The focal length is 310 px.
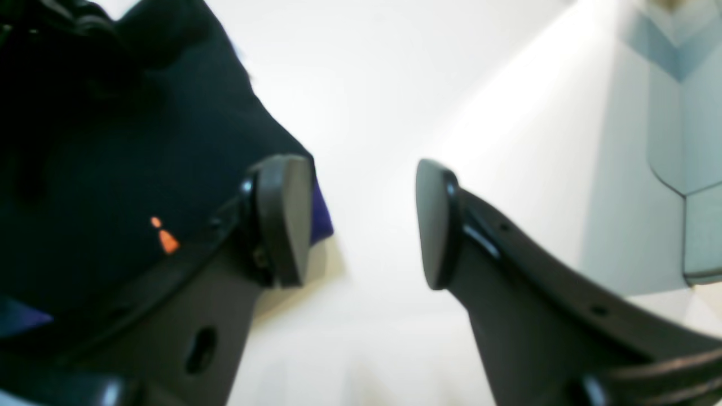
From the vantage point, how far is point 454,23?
33.4cm

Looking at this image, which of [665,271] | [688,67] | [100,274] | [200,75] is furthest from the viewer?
[688,67]

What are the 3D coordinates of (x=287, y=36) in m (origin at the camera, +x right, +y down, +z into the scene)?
(-0.065, -0.145, 0.268)

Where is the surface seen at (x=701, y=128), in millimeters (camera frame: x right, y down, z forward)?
(419, -92, 374)

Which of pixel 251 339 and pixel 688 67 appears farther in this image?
pixel 688 67

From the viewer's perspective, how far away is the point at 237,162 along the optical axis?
197 millimetres

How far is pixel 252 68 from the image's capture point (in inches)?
9.80

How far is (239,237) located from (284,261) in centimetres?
1.4

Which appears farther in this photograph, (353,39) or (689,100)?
(689,100)

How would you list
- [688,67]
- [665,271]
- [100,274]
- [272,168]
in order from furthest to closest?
[688,67], [665,271], [100,274], [272,168]

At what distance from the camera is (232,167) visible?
196 millimetres

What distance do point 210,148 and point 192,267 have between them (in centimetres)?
15.1

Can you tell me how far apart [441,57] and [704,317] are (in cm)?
37.8

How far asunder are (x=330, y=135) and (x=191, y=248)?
0.189m

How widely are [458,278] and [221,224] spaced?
6.8 centimetres

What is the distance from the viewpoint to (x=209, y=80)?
0.233 m

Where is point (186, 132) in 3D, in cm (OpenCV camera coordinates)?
(-11.2, -4.5, 19.7)

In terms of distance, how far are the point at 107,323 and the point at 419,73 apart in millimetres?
302

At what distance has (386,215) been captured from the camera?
0.799 feet

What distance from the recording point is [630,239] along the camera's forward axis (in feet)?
1.022

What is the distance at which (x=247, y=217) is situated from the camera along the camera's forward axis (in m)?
0.084

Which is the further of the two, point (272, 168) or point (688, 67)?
point (688, 67)

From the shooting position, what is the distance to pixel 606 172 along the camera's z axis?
1.084 feet
